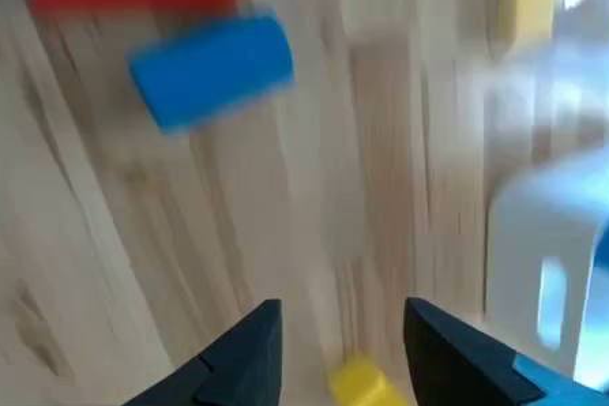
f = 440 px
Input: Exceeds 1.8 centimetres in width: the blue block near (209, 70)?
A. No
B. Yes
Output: B
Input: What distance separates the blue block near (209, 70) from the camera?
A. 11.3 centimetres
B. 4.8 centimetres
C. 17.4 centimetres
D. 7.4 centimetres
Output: C
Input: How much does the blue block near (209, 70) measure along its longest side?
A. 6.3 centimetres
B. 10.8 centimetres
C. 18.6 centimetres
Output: A
